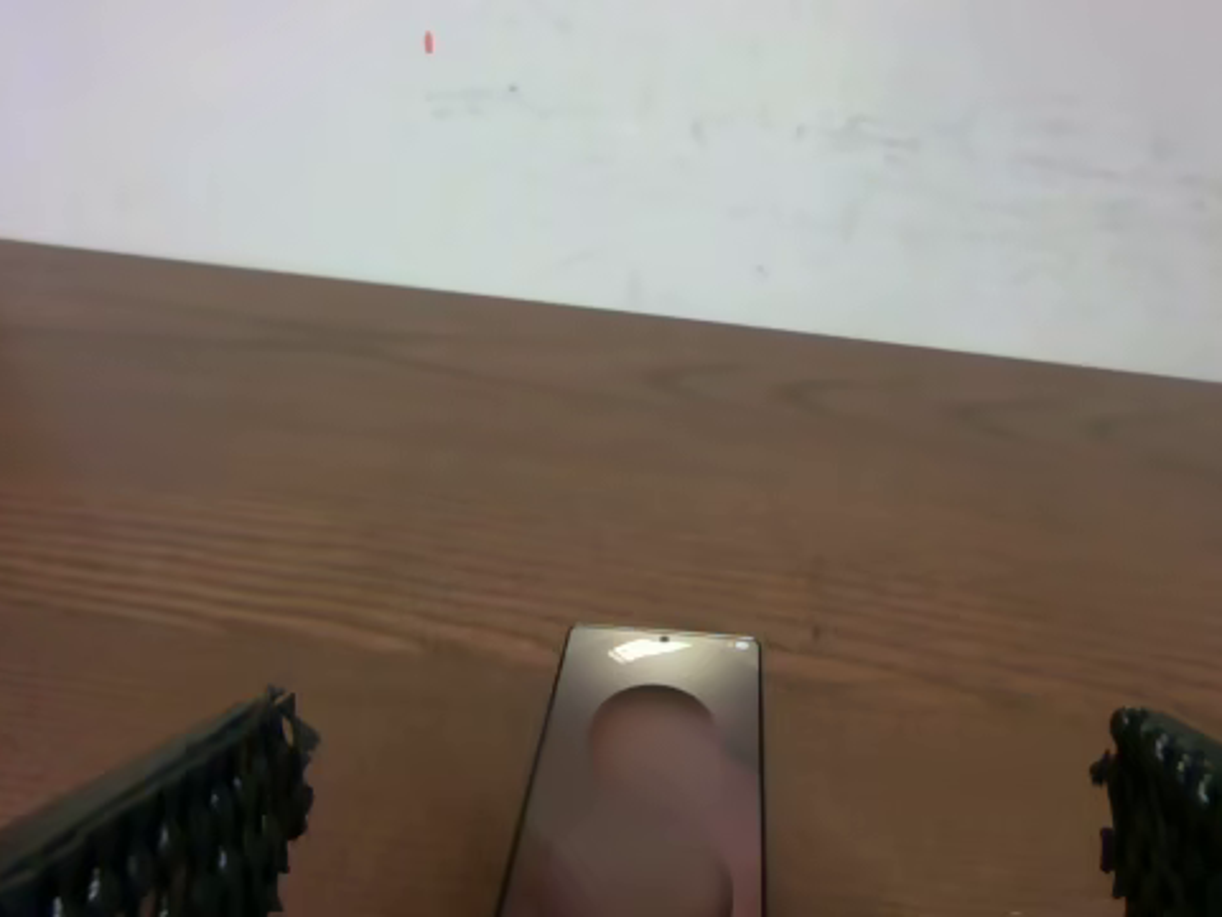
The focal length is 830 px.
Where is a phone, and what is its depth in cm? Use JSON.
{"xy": [640, 844], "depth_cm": 25.7}
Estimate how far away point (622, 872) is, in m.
0.249
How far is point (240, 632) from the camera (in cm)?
31.0
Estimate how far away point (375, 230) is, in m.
0.578
